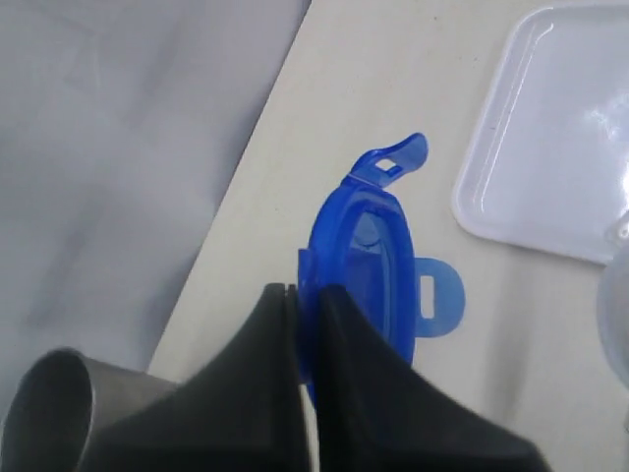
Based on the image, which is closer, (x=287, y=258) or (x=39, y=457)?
(x=39, y=457)

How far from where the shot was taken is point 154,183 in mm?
443

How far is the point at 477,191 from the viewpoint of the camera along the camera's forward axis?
0.351 m

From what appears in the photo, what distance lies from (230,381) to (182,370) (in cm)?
39.9

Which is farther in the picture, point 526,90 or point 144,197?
point 144,197

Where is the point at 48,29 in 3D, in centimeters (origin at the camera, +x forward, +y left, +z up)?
(35.7, 19.3, 13.5)

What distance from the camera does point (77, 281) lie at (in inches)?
15.93

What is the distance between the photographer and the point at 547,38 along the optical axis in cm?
36.9

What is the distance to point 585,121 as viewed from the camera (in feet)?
1.085

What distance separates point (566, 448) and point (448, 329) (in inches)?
3.59

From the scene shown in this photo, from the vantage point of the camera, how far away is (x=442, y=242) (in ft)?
1.156

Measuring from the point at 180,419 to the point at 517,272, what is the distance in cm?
29.7

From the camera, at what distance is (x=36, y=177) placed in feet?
1.210

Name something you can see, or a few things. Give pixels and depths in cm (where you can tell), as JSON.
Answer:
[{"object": "steel cup", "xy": [60, 408], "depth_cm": 32.6}, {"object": "lid", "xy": [365, 259]}]

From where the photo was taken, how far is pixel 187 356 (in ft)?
1.456

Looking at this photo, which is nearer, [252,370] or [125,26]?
[252,370]

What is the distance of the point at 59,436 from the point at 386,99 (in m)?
0.358

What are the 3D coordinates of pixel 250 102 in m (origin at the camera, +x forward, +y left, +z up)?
(0.513, 0.066, 0.118)
